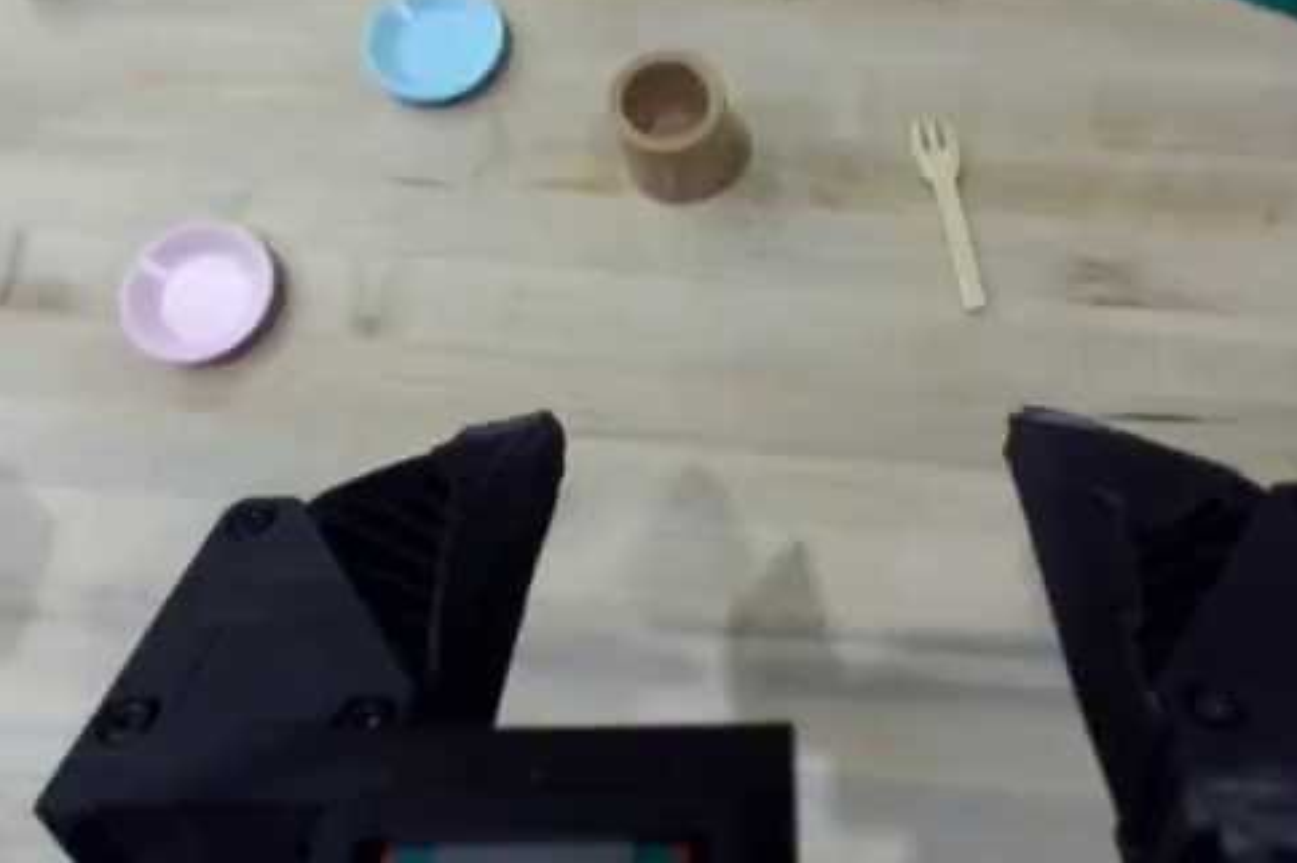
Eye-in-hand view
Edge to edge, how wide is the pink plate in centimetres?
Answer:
Approximately 8.5 cm
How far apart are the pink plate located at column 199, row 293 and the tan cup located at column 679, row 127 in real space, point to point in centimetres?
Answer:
Approximately 26.7 cm
